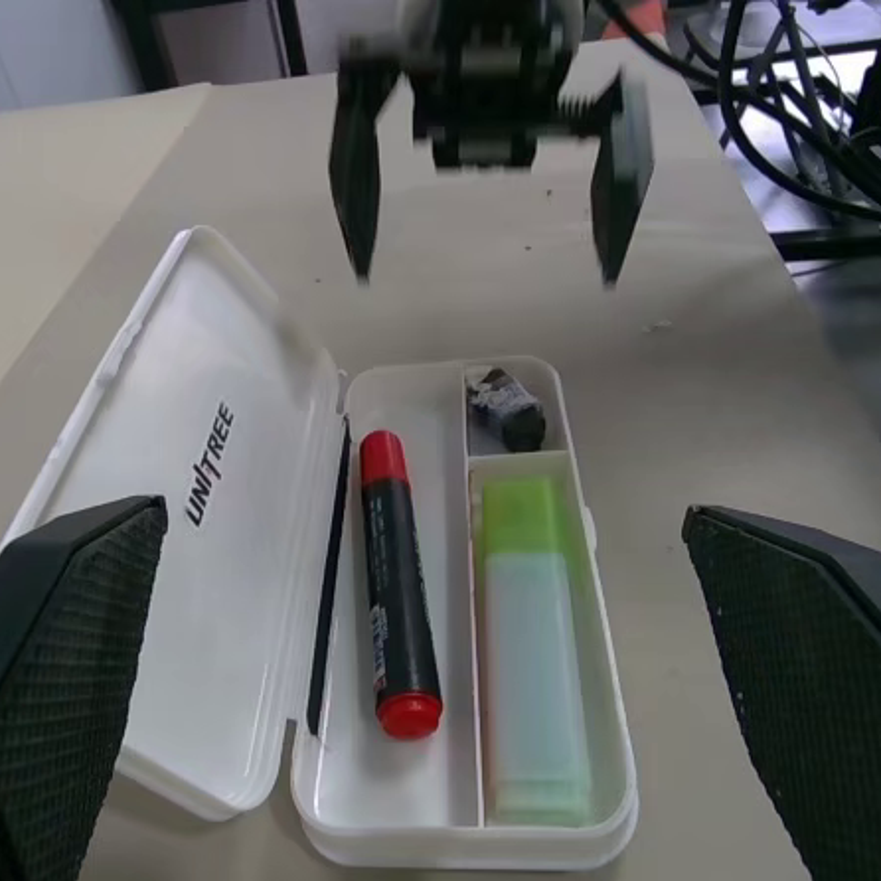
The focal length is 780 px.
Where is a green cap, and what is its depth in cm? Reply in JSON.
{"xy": [520, 508], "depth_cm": 26.1}
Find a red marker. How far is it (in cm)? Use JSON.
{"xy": [405, 680], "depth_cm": 21.3}
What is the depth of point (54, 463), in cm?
18.0
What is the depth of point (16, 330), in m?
0.429
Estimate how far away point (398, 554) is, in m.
0.248
